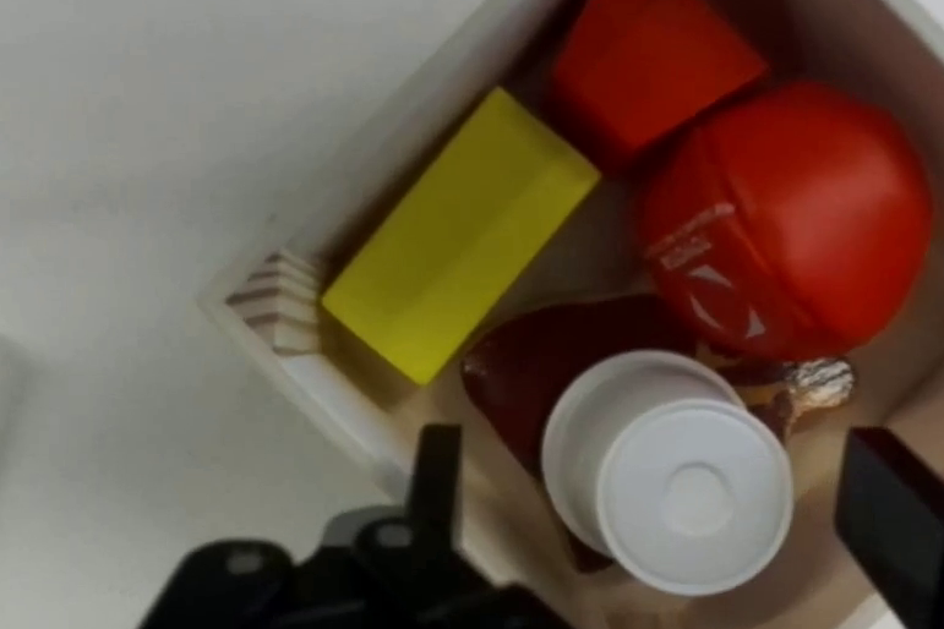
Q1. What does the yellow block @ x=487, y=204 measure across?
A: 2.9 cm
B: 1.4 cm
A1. A

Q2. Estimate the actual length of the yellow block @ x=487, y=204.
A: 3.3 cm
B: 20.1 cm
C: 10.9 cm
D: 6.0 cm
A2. D

